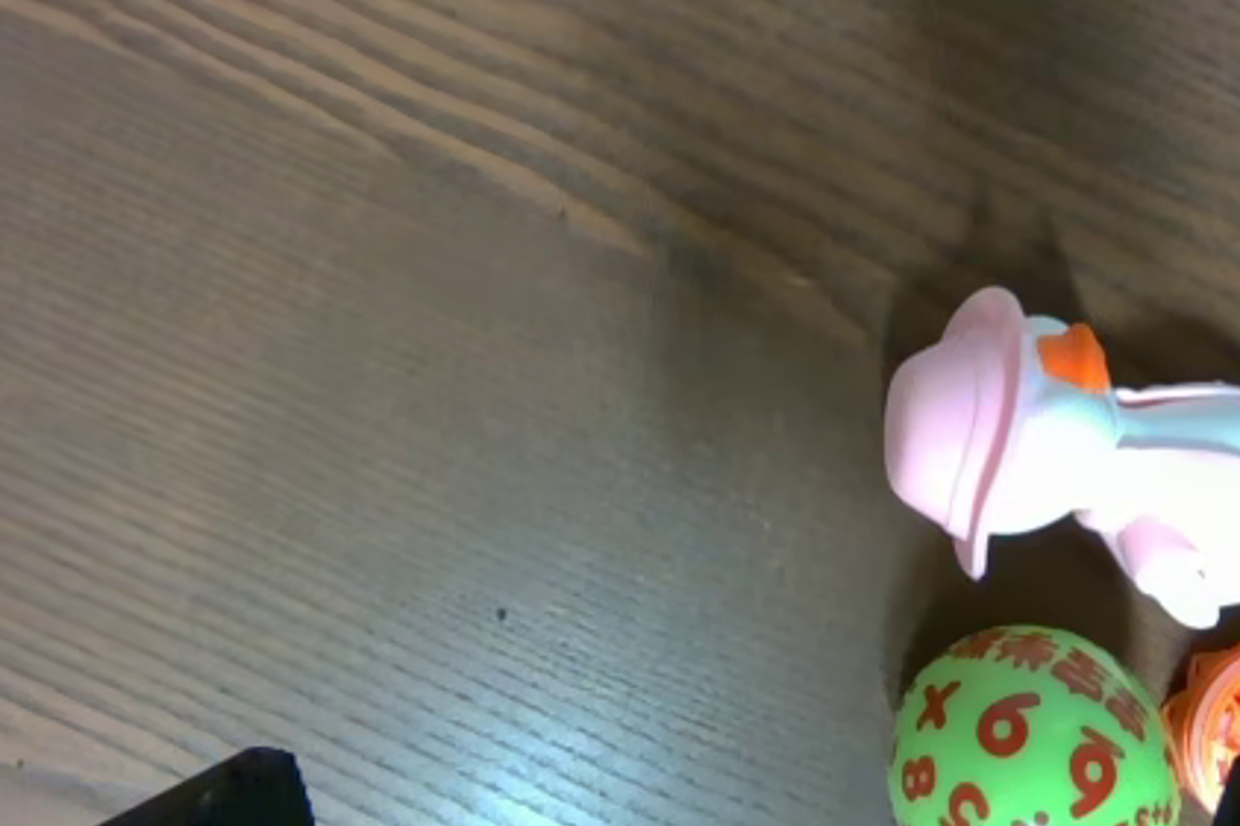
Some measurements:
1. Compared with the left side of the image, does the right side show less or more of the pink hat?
More.
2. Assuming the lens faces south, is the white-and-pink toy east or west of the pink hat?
West.
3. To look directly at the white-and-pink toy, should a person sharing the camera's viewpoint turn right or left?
Right.
